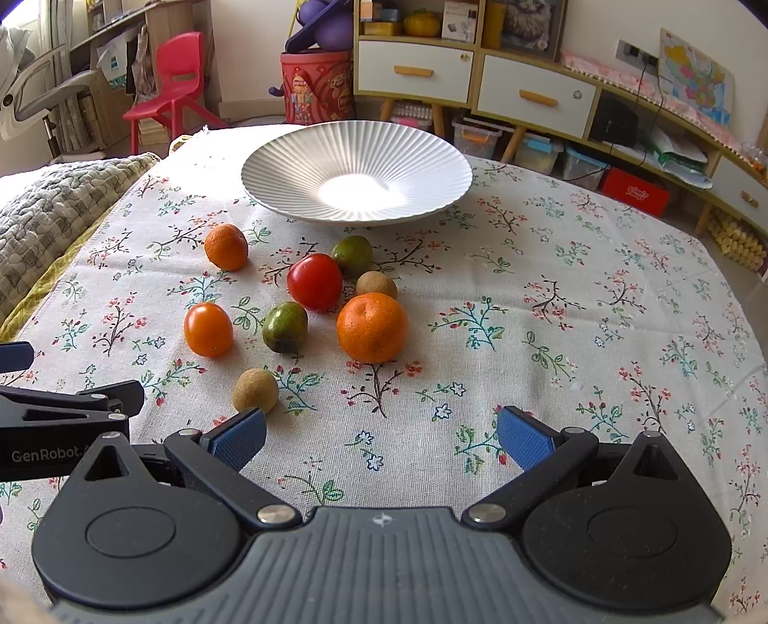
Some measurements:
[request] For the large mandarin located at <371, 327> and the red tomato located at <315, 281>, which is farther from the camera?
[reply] the red tomato
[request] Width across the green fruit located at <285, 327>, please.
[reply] 28 millimeters
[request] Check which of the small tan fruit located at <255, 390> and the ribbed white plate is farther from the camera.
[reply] the ribbed white plate
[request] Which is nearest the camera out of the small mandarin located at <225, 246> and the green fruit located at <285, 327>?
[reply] the green fruit
